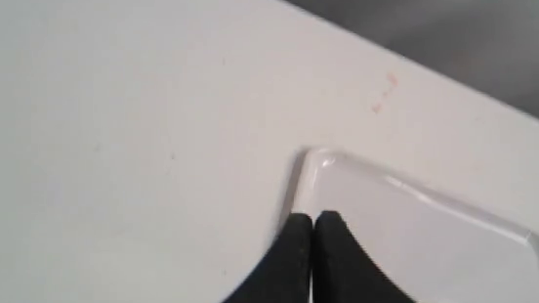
<question>Sideways adjustment for the tray seen at (439, 267)?</question>
<answer>My estimate is 11 centimetres right.</answer>
<question>Give the vertical distance between the gripper's pointing direction and the tray seen at (439, 267) in the hand-mounted camera view.</question>
<answer>18 centimetres down relative to the gripper axis.</answer>
<question>Robot self-check: advance 40 centimetres in gripper direction; still short of the tray seen at (439, 267)?</question>
<answer>no</answer>
